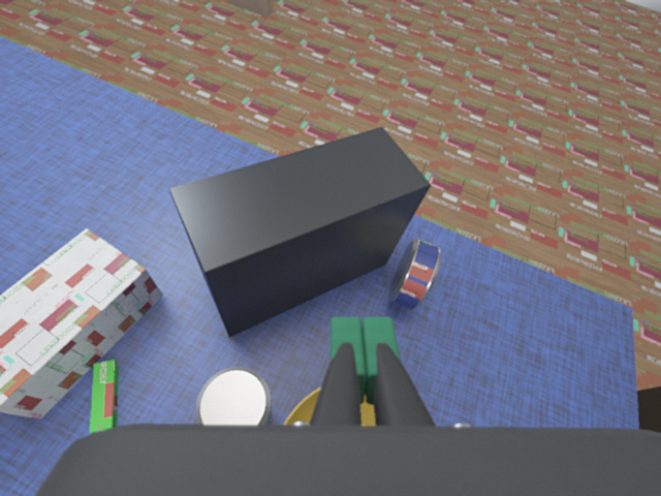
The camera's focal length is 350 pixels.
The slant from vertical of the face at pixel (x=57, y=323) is 90 degrees.
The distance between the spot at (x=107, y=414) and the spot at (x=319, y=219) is 11.1 in.
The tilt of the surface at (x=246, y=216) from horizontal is 0 degrees.
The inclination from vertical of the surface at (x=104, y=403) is 90 degrees.
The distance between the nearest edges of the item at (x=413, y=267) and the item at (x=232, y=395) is 7.0 in.
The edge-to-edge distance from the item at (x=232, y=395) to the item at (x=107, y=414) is 3.9 in.
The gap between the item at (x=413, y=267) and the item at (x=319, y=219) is 0.6 in.
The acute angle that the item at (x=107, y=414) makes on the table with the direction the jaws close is 75 degrees.
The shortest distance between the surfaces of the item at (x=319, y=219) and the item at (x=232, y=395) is 2.5 in.
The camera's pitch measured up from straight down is 32 degrees.
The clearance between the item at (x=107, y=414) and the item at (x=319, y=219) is 4.4 in.
